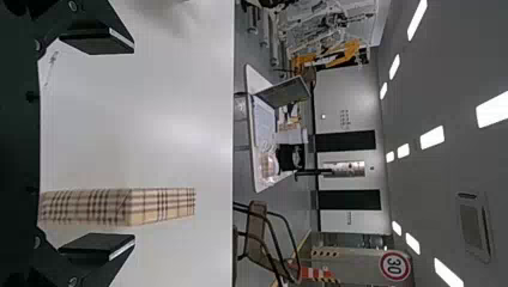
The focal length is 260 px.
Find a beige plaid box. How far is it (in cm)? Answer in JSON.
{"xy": [129, 206], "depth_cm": 20.9}
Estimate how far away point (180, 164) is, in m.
0.46
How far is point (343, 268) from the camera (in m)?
7.19
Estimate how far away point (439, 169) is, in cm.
454.2
